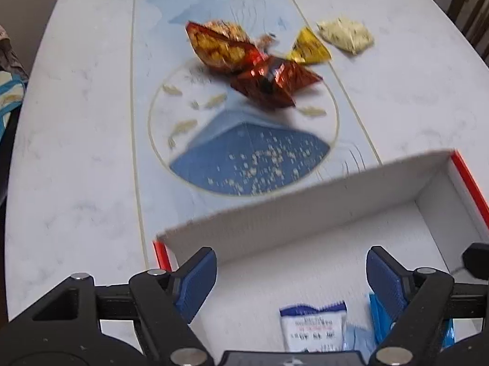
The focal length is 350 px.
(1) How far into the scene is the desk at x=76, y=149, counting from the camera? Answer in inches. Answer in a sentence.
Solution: The range from the camera to the desk at x=76, y=149 is 15.4 inches.
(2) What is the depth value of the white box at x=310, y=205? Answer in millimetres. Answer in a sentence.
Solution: Measured from the camera, the white box at x=310, y=205 is 302 millimetres away.
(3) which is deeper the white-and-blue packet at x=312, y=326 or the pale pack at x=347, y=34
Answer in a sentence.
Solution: Out of the white-and-blue packet at x=312, y=326 and the pale pack at x=347, y=34, the one further from the camera is the pale pack.
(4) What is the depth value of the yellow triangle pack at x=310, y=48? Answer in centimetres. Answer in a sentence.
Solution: The camera sees the yellow triangle pack at x=310, y=48 at a depth of 48.0 centimetres.
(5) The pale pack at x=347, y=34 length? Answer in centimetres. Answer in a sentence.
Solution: The longest side of the pale pack at x=347, y=34 is approximately 8.2 centimetres.
